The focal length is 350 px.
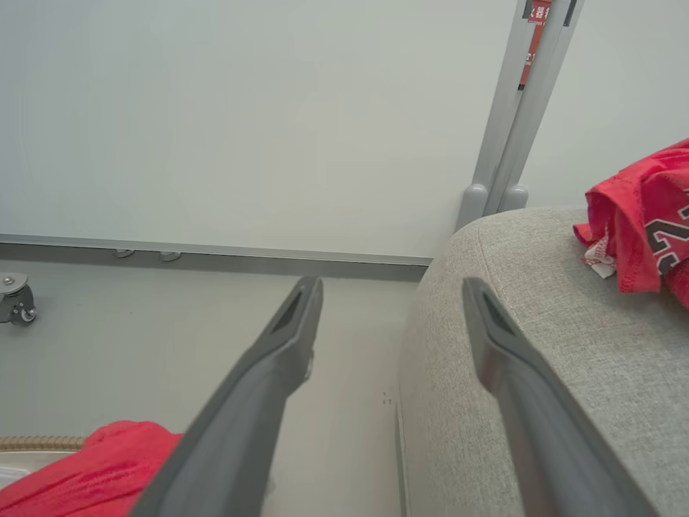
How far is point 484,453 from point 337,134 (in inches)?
18.85

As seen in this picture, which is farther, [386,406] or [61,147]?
[61,147]

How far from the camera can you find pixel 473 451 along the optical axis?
18.5 cm

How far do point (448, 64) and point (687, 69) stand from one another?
0.342 metres

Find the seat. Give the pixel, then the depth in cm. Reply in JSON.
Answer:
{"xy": [567, 358], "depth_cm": 17.6}

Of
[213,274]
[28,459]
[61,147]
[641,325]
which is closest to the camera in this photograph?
[641,325]

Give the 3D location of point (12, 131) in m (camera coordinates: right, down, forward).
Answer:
(-0.508, -0.195, 0.574)

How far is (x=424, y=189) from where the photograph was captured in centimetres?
58.6

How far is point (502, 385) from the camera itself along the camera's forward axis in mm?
75

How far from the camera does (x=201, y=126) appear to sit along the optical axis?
0.554 m

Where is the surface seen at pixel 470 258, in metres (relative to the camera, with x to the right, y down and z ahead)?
(0.106, 0.000, 0.283)

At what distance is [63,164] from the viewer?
1.972 feet

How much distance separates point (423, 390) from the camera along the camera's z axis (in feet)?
0.904

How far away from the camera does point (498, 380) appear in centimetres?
7.7

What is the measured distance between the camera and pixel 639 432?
0.442 ft

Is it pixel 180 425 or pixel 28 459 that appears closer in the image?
pixel 28 459

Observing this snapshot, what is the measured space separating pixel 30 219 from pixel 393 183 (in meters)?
0.654

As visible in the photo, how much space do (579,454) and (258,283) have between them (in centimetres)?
70.6
